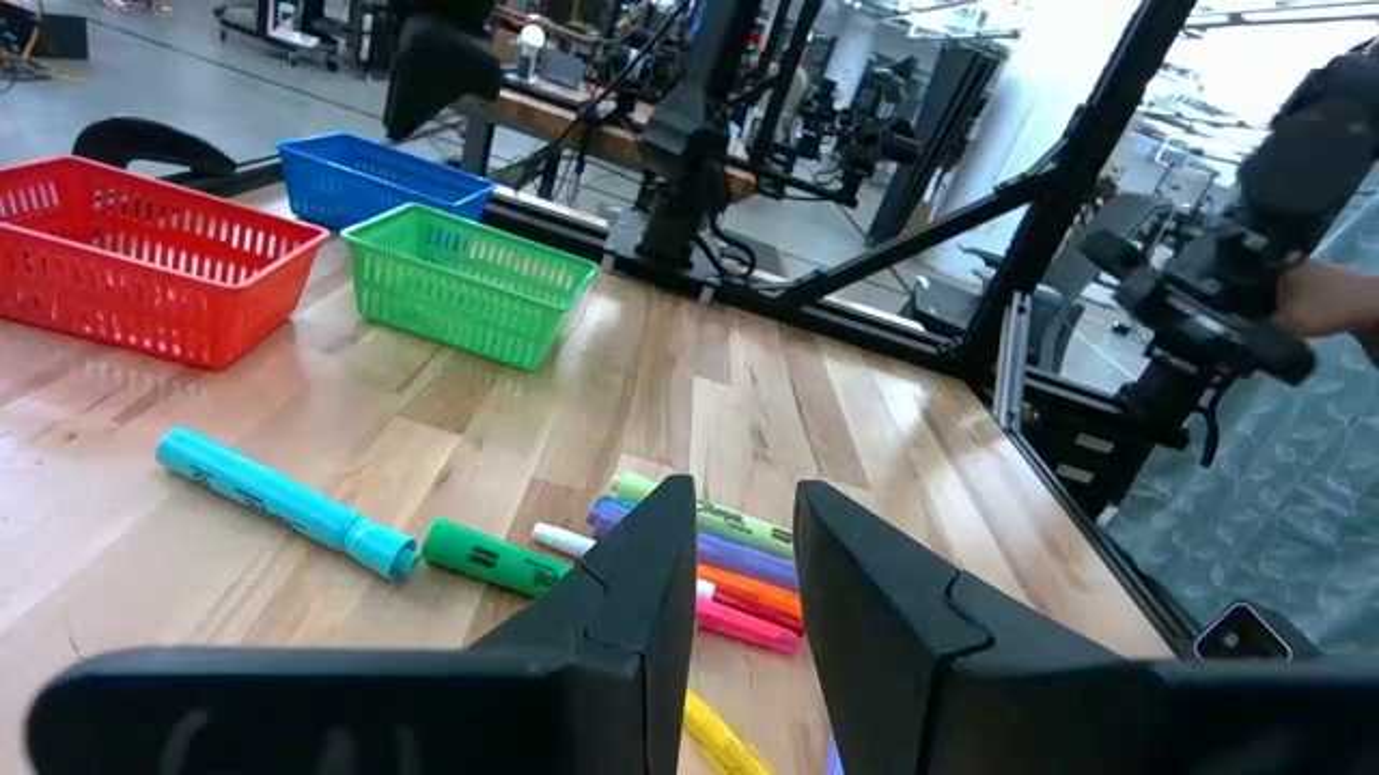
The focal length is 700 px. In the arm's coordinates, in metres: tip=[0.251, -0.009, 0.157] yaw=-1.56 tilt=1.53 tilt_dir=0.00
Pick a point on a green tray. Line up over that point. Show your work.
Green tray: at (462, 283)
Going straight down, the gripper lands: below the picture
Offset right in the picture: about -0.140 m
Offset up in the picture: about 0.352 m
Picture right, in the arm's axes = (cos(yaw), sin(yaw)) = (cos(-1.56), sin(-1.56)) = (0.011, -1.000)
Picture up, in the arm's axes = (-sin(yaw), cos(yaw)) = (1.000, 0.011)
Move = offset right * picture right + offset up * picture up = -0.140 * (0.011, -1.000) + 0.352 * (1.000, 0.011) = (0.350, 0.144) m
New position = tip + move = (0.251, -0.009) + (0.350, 0.144) = (0.601, 0.135) m
Length of the move = sqrt(0.350^2 + 0.144^2) = 0.378 m
Lined up before the move (within 0.02 m)? 0.378 >= 0.02, so no
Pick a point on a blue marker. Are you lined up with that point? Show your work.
Blue marker: at (203, 461)
Going straight down, the gripper lands: below the picture
Offset right in the picture: about -0.186 m
Offset up in the picture: about 0.170 m
Picture right, in the arm's axes = (cos(yaw), sin(yaw)) = (cos(-1.56), sin(-1.56)) = (0.011, -1.000)
Picture up, in the arm's axes = (-sin(yaw), cos(yaw)) = (1.000, 0.011)
Move = offset right * picture right + offset up * picture up = -0.186 * (0.011, -1.000) + 0.170 * (1.000, 0.011) = (0.168, 0.188) m
New position = tip + move = (0.251, -0.009) + (0.168, 0.188) = (0.419, 0.179) m
Length of the move = sqrt(0.168^2 + 0.188^2) = 0.252 m
Lined up (within 0.02 m)? 0.252 >= 0.02, so no
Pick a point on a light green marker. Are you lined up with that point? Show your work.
Light green marker: at (725, 524)
Going straight down, the gripper lands: below the picture
Offset right in the picture: about 0.050 m
Offset up in the picture: about 0.224 m
Picture right, in the arm's axes = (cos(yaw), sin(yaw)) = (cos(-1.56), sin(-1.56)) = (0.011, -1.000)
Picture up, in the arm's axes = (-sin(yaw), cos(yaw)) = (1.000, 0.011)
Move = offset right * picture right + offset up * picture up = 0.050 * (0.011, -1.000) + 0.224 * (1.000, 0.011) = (0.225, -0.048) m
New position = tip + move = (0.251, -0.009) + (0.225, -0.048) = (0.476, -0.057) m
Length of the move = sqrt(0.225^2 + (-0.048)^2) = 0.230 m
Lined up (within 0.02 m)? 0.230 >= 0.02, so no
